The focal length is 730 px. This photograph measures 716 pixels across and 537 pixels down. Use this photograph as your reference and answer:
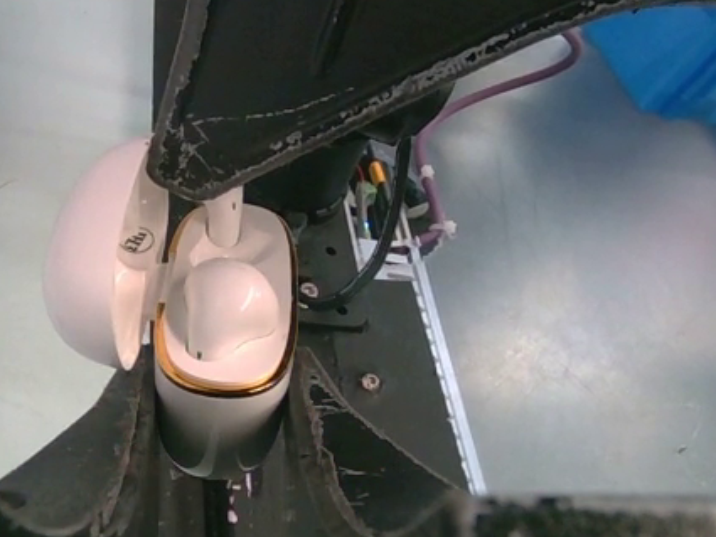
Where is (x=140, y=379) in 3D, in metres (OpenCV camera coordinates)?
(-0.035, 0.018, 0.113)

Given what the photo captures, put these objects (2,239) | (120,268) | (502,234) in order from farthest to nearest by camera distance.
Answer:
(502,234) > (2,239) > (120,268)

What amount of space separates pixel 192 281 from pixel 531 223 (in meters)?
0.424

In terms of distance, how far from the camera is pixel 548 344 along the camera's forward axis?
441 millimetres

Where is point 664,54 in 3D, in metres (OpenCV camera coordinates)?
(0.249, -0.177, 0.645)

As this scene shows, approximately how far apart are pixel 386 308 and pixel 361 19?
0.301 metres

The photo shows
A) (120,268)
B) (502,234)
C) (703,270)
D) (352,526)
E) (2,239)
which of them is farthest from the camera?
(703,270)

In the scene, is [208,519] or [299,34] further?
[208,519]

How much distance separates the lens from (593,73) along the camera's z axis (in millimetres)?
684

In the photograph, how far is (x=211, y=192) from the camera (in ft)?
0.394

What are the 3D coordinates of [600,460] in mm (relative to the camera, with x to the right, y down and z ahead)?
(124, 100, 401)

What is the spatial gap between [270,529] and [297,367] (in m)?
0.199

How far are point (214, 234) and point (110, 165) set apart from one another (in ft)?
0.068

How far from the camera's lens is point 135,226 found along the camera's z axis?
105mm

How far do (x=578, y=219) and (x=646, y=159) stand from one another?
12.9cm

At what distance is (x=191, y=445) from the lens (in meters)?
0.111

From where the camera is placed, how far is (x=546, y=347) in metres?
0.437

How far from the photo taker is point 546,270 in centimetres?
48.3

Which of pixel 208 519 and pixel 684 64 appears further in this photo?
pixel 684 64

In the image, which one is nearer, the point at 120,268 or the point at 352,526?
the point at 352,526

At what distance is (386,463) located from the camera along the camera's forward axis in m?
0.089

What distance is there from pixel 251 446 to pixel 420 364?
0.913 feet

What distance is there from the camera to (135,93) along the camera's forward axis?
0.444 meters
